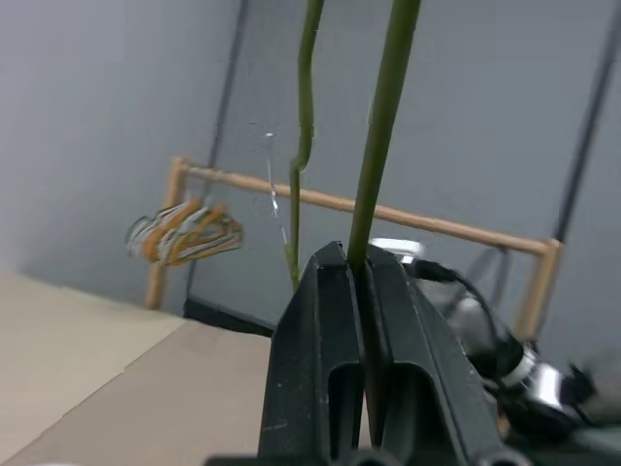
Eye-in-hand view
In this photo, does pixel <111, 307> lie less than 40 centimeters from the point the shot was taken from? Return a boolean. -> false
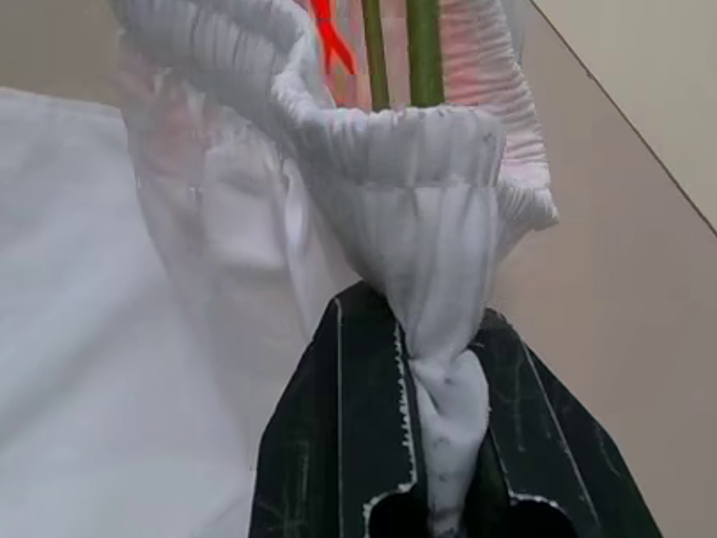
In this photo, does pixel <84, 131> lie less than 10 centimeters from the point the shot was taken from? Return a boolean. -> false
